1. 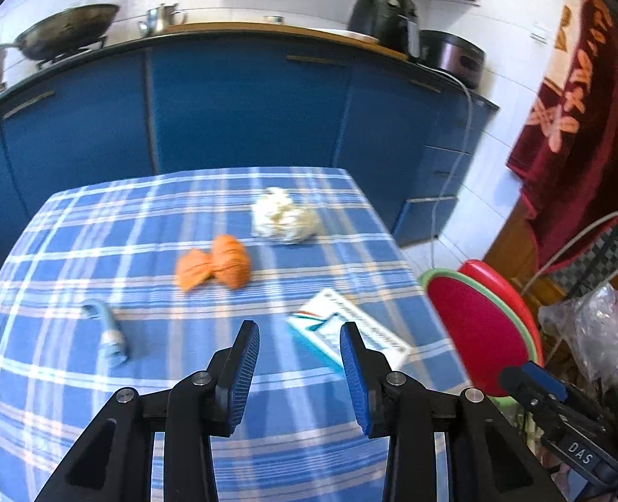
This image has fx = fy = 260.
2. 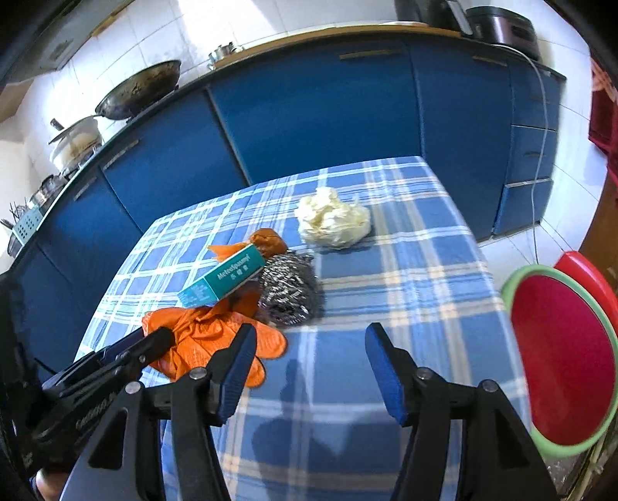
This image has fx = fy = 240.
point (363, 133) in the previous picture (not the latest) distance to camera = 27.2 in.
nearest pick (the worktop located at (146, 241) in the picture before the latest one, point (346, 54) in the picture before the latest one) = The worktop located at (146, 241) in the picture before the latest one.
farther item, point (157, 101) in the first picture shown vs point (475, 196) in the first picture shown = Point (475, 196) in the first picture shown.
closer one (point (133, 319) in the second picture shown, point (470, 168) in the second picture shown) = Point (133, 319) in the second picture shown.
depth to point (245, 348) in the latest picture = 4.0 in.
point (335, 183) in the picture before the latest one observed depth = 16.0 in.
